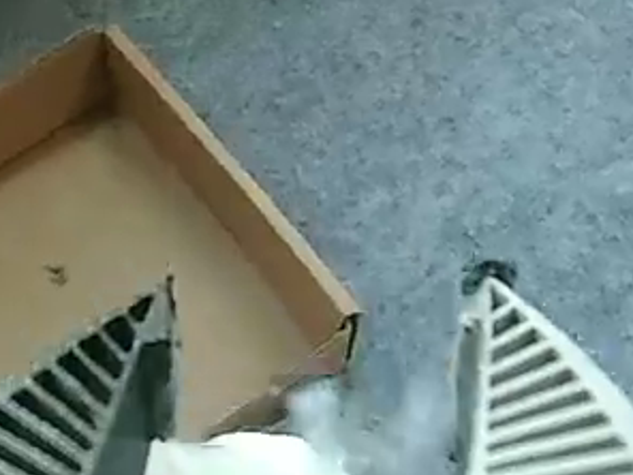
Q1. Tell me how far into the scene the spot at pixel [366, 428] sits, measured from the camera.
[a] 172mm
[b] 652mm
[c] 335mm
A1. c

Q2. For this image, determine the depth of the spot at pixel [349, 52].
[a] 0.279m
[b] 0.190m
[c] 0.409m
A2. c

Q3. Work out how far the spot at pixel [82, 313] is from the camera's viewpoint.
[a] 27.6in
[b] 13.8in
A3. b

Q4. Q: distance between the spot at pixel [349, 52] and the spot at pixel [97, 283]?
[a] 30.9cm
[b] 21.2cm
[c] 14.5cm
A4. c

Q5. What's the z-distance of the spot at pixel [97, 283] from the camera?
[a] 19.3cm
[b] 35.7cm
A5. b

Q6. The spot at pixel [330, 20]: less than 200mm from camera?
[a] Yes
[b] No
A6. b

